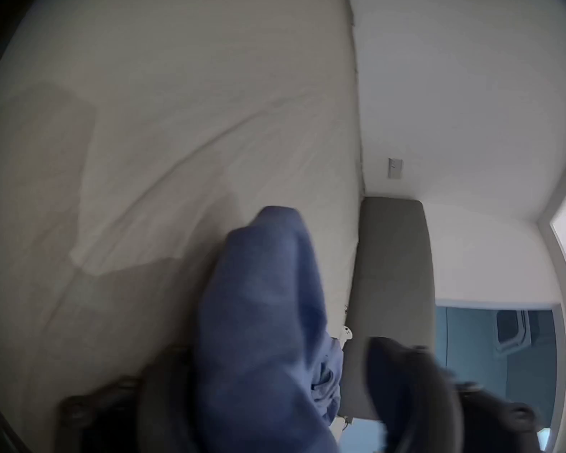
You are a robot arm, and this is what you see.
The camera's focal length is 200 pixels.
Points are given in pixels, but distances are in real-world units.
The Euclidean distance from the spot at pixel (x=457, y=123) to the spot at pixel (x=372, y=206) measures 0.88 m.
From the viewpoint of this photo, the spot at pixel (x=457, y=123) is 0.87 m away.
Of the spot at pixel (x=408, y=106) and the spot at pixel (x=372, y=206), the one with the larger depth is the spot at pixel (x=372, y=206).
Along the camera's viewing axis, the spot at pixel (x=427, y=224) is 1.26 m out.
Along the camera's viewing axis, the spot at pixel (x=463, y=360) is 2.74 m out.
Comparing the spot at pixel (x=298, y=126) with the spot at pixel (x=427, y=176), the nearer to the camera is the spot at pixel (x=298, y=126).
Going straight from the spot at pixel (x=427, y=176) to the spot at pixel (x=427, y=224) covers 0.36 m.
